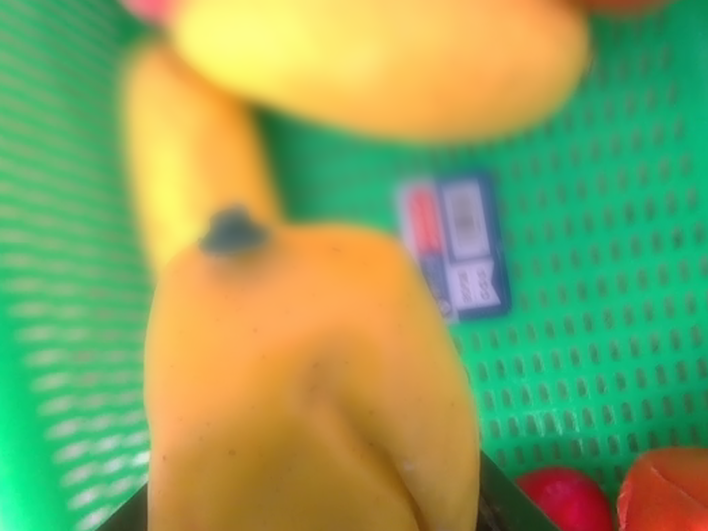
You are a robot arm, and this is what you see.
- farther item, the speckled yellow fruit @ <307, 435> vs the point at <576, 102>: point at <576, 102>
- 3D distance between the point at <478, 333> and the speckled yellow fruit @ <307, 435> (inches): 6
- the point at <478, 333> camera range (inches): 8
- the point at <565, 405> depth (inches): 8
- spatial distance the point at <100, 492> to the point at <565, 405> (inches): 6
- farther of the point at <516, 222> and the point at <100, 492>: point at <516, 222>
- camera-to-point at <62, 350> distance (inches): 6
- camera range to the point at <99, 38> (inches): 7
